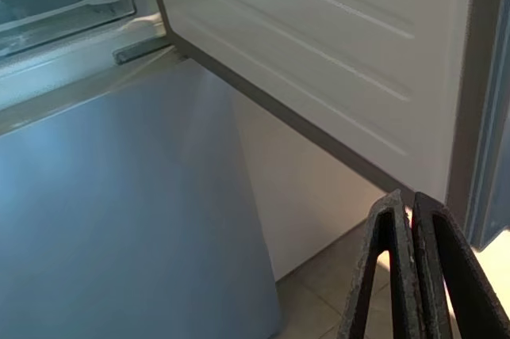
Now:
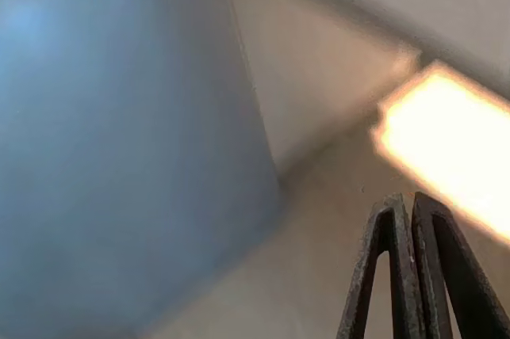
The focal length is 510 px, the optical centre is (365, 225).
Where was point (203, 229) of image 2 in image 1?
[200, 338]
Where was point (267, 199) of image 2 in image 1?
[266, 310]
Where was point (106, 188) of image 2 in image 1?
[109, 292]
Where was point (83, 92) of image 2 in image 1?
[99, 199]
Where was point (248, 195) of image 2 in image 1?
[247, 305]
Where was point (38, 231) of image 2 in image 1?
[37, 333]
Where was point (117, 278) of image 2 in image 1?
out of view
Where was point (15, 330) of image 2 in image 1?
out of view
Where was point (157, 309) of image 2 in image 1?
out of view
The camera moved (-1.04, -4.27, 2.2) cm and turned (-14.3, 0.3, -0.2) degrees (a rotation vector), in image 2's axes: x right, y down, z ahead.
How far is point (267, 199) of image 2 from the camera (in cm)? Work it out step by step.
Match in image 1: (266, 310)
Lens distortion: small
Without the rotation = (266, 310) rotated by (14.3, -0.3, 0.2) degrees = (264, 182)
Parallax in y = 182 − 199 = -17 px
Pixels from centre = 182 − 225 = -43 px
Depth = (focal length × move down − pixels from centre × move ahead) / parallax = (510 × (-4.27) − (-43) × 2.2) / (-17) = (-2177.7 − (-94.6)) / (-17) = -2083.1 / (-17) = 122.5 cm
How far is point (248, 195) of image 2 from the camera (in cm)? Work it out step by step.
Match in image 1: (247, 305)
Lens distortion: small
Without the rotation = (247, 305) rotated by (14.3, -0.3, 0.2) degrees = (245, 177)
Parallax in y = 177 − 195 = -18 px
Pixels from centre = 177 − 225 = -48 px
Depth = (focal length × move down − pixels from centre × move ahead) / parallax = (510 × (-4.27) − (-48) × 2.2) / (-18) = (-2177.7 − (-105.6)) / (-18) = -2072.1 / (-18) = 115.1 cm
